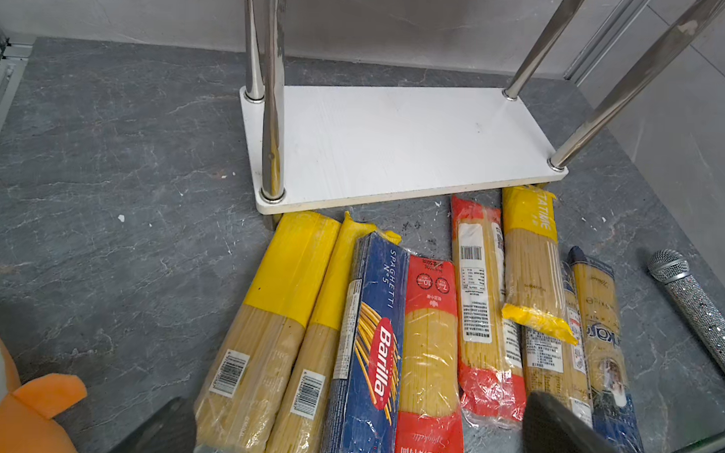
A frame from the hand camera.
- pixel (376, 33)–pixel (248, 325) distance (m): 0.579
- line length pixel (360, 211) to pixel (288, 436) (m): 0.285
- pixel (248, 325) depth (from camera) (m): 0.357
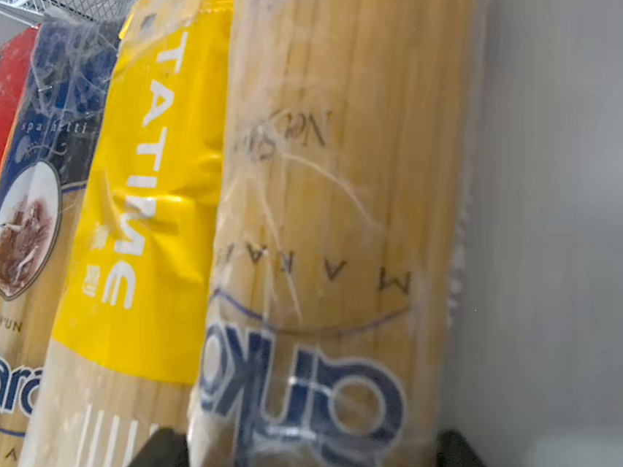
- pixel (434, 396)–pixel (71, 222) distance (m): 0.166
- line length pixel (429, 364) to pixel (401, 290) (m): 0.012
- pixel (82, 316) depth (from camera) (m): 0.157
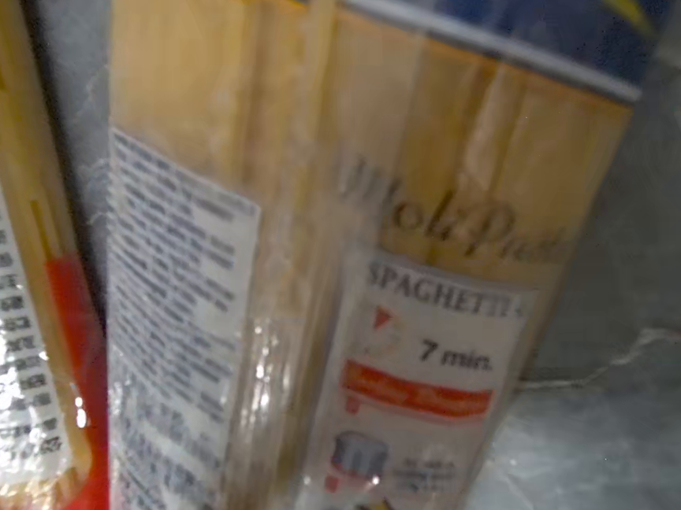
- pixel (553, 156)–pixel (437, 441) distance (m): 0.042
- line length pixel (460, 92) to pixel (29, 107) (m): 0.100
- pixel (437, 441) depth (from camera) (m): 0.077
